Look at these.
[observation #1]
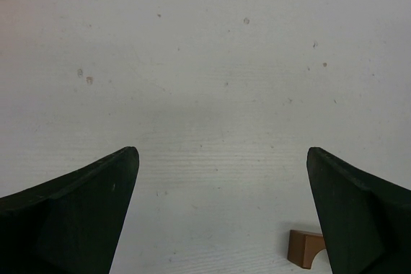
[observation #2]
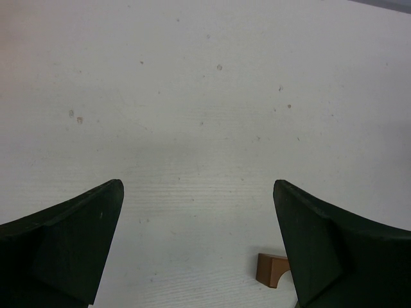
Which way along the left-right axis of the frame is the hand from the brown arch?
left
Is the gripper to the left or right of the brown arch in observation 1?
left
